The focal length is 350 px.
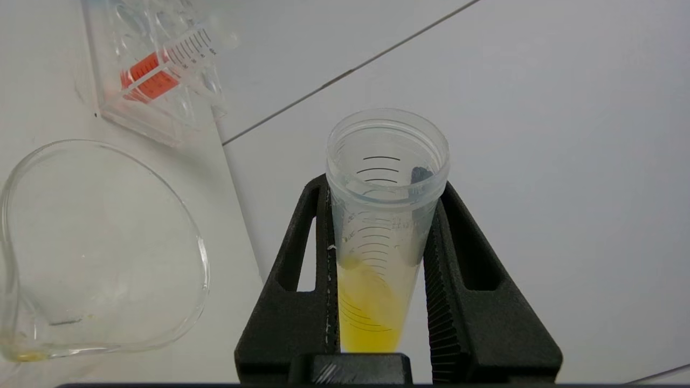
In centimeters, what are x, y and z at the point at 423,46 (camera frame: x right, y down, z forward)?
(8.7, -17.3, 39.9)

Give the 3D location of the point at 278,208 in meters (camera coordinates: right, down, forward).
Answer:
(-0.082, 0.012, 0.419)

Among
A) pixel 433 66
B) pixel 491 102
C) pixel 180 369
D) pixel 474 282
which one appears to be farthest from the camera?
pixel 433 66

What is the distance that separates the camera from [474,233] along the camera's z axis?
97 mm

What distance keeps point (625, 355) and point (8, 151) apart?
1.541 feet

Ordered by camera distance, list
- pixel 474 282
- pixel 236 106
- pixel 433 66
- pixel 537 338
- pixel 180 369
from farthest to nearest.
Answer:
pixel 236 106 → pixel 433 66 → pixel 180 369 → pixel 474 282 → pixel 537 338

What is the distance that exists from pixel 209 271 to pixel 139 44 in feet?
0.706

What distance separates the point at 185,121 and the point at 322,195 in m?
0.273

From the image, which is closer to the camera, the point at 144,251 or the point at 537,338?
the point at 537,338

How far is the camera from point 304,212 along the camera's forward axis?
4.41 inches

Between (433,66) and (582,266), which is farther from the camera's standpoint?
(433,66)

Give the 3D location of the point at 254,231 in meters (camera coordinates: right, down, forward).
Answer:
(-0.112, 0.040, 0.423)

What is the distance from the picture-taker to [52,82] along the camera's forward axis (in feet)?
0.834

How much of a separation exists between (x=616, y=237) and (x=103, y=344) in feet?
1.313

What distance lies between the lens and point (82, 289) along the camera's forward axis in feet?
0.680

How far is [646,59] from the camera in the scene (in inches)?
12.81

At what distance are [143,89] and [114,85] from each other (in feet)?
0.113

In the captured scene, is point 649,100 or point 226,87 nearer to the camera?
point 649,100

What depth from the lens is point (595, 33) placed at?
34.3 cm

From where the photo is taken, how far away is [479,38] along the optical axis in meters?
0.379

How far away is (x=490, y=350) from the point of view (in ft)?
0.224

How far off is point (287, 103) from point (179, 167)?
0.157m

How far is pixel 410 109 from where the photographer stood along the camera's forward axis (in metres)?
0.391
